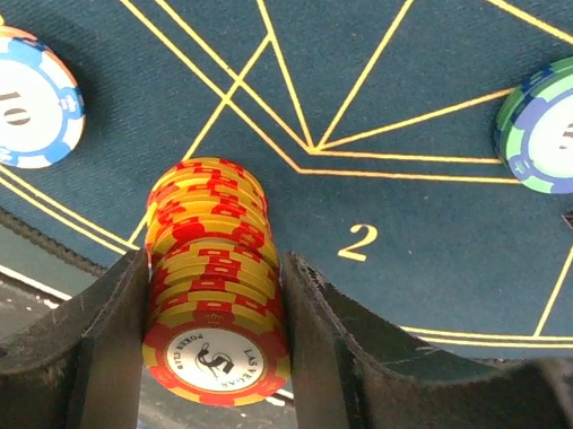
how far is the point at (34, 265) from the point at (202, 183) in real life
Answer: ~0.096 meters
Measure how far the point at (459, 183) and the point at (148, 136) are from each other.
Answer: ~0.103 meters
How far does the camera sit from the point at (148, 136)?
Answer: ~0.155 meters
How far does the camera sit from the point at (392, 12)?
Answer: ~0.136 meters
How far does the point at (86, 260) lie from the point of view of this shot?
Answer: ~0.187 meters
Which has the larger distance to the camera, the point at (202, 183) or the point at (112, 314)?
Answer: the point at (202, 183)
